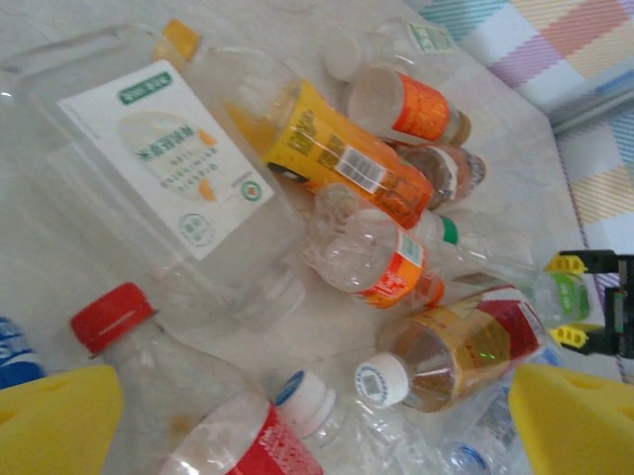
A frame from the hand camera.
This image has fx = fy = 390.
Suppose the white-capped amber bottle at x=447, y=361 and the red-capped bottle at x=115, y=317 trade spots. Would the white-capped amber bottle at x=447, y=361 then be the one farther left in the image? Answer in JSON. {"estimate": "yes"}
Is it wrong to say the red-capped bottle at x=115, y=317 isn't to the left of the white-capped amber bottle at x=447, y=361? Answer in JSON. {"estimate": "yes"}
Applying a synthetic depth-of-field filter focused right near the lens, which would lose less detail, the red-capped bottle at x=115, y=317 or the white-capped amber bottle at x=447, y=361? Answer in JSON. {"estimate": "the red-capped bottle"}
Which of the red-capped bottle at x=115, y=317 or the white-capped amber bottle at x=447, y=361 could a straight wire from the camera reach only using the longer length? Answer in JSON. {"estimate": "the white-capped amber bottle"}
